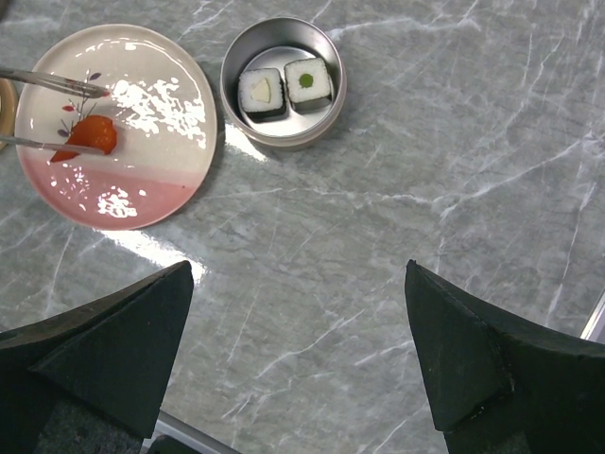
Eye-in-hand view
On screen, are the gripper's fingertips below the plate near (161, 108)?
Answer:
yes
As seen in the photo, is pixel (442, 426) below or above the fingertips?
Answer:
below
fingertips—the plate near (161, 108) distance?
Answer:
30.5 centimeters
